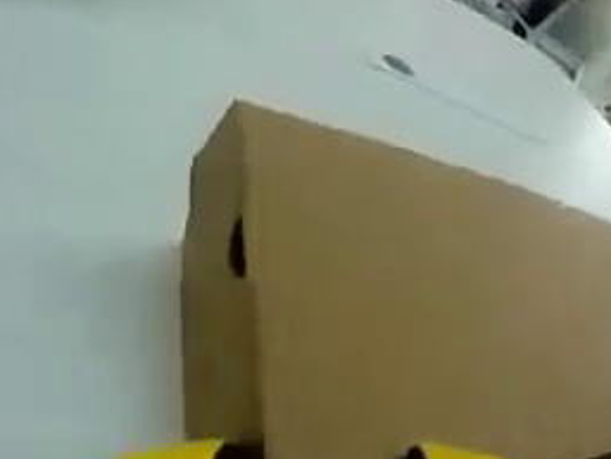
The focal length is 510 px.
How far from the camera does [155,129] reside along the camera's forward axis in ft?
1.012

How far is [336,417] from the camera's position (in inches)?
4.52

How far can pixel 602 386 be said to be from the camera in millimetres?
164

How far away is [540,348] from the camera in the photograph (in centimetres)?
16.1

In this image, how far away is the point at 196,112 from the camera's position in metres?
0.338

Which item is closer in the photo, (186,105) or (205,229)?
(205,229)

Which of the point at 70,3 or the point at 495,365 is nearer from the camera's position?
the point at 495,365

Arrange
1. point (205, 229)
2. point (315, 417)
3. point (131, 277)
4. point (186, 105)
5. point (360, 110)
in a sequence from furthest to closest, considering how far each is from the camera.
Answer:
point (360, 110) > point (186, 105) > point (131, 277) > point (205, 229) > point (315, 417)

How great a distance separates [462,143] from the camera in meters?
0.494

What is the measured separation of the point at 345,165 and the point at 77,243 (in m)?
0.141

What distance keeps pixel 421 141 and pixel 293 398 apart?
0.381 metres

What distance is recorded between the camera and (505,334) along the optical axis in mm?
156

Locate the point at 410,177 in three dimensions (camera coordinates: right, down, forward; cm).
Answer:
(3.9, -1.9, 18.2)

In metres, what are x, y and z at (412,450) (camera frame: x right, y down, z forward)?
(0.026, 0.055, 0.113)

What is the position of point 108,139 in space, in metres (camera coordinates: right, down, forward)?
(-0.120, -0.054, 0.285)

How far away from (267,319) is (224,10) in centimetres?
43.1

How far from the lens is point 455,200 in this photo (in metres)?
0.186

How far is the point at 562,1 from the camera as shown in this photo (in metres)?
2.683

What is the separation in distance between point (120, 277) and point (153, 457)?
0.144 m

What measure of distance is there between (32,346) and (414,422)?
0.156 m

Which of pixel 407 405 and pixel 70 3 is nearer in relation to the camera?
pixel 407 405

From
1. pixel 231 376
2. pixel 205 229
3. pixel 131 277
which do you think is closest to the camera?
pixel 231 376

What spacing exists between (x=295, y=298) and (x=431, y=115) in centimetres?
42.4
